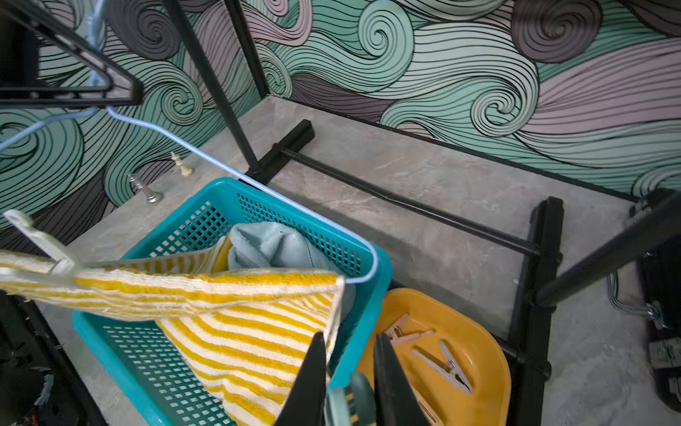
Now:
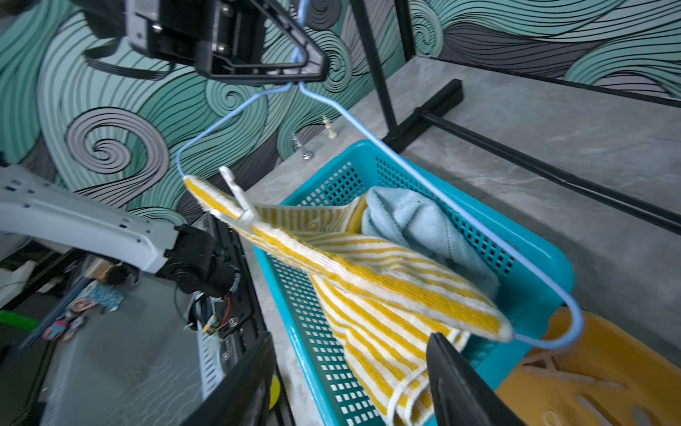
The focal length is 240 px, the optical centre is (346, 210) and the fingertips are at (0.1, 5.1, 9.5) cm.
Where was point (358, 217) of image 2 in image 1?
[223, 257]
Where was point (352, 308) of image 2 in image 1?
[227, 353]
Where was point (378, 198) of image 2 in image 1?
[243, 235]
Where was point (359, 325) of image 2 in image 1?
[237, 368]
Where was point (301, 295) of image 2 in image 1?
[161, 365]
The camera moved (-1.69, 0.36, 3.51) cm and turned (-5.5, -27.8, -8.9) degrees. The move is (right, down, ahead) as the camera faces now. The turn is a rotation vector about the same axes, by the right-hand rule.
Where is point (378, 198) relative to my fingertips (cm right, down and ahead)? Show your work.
In image 1: (243, 235)
Lens distortion: small
Without the rotation = (243, 235) rotated by (5.5, 27.8, 8.9) degrees = (364, 204)
Parallax in x = 364 - 378 = -14 px
Pixels from centre = 364 - 346 = 18 px
Depth = (focal length * move right - pixels from centre * move ahead) / parallax = (240 * (-1.69) - 18 * 3.51) / (-14) = (-405.6 - 63.18) / (-14) = -468.78 / (-14) = 33.5 cm
Right of the camera ≈ 4.6 cm
Down from the camera ≈ -1.5 cm
Offset = (right, down, depth) - fingertips = (4.6, -1.5, 33.5) - (0.1, 5.1, 9.5) = (4.5, -6.6, 24.0) cm
Between the fingers? no
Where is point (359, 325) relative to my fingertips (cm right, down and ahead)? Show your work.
In image 1: (237, 368)
Lens distortion: small
Without the rotation = (237, 368) rotated by (5.5, 27.8, 8.9) degrees = (344, 315)
Parallax in x = 344 - 359 = -15 px
Pixels from centre = 344 - 346 = -2 px
Depth = (focal length * move right - pixels from centre * move ahead) / parallax = (240 * (-1.69) - (-2) * 3.51) / (-15) = (-405.6 - (-7.02)) / (-15) = -398.58 / (-15) = 26.6 cm
Right of the camera ≈ 1.4 cm
Down from the camera ≈ 11.9 cm
Offset = (right, down, depth) - fingertips = (1.4, 11.9, 26.6) - (0.1, 5.1, 9.5) = (1.3, 6.8, 17.1) cm
Between the fingers? no
